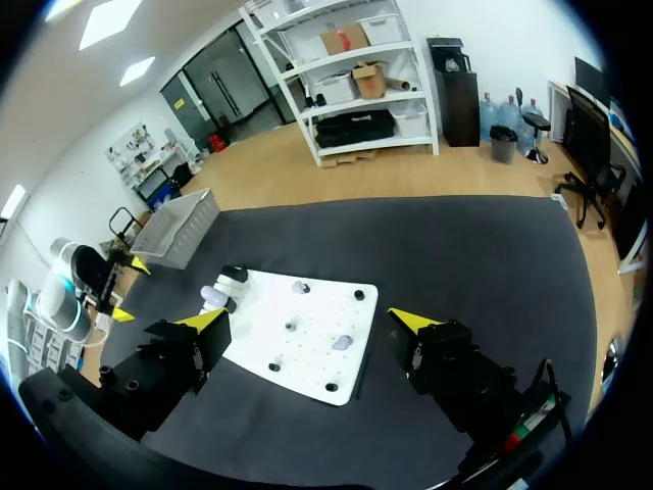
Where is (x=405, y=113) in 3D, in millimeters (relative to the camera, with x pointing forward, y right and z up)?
(1478, 764, 1037)

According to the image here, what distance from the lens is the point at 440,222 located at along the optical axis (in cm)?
30.0

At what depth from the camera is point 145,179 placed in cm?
326.0

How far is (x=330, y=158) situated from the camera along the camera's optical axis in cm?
205.1

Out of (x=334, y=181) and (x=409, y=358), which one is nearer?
(x=409, y=358)

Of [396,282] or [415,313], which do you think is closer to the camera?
[415,313]

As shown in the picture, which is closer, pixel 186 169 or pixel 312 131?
pixel 312 131

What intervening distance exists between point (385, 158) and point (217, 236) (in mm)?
1707

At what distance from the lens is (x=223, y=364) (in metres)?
0.273

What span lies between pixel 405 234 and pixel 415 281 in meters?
0.083

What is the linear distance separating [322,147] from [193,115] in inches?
163.00

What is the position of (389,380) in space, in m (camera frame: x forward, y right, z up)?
(0.191, 0.083, -0.158)

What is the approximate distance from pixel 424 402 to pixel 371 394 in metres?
0.062

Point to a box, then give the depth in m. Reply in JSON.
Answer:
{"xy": [185, 228], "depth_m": 0.482}

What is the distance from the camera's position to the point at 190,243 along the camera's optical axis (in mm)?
503

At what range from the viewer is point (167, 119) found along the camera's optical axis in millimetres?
3875

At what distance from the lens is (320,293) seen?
29.7 centimetres

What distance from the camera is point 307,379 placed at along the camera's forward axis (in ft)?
0.723

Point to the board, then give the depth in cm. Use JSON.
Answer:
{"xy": [317, 357], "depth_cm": 23.5}
